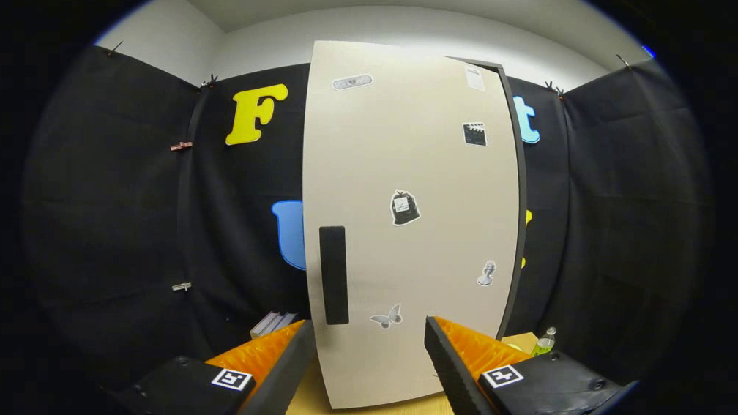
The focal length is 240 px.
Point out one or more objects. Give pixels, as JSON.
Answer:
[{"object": "dark vertical handle", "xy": [333, 274]}, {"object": "small clear bottle", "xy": [544, 342]}]

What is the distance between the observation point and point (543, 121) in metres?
0.867

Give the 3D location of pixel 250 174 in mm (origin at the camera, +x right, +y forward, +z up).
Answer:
(-488, 903, 162)

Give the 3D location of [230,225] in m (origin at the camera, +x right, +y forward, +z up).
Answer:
(-0.577, 0.878, -0.079)

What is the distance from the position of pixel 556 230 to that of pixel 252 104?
1547mm

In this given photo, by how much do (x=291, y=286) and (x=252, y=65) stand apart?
4.085 feet

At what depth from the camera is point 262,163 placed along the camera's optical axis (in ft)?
2.962

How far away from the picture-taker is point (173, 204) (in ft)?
2.735

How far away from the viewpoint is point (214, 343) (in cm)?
82.1

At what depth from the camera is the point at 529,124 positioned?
0.872 metres

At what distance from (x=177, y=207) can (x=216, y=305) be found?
21.90 inches

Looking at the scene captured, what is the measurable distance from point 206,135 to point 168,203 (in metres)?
0.397

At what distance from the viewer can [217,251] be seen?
891 millimetres

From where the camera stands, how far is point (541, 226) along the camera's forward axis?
886mm

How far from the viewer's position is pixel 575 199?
0.833m
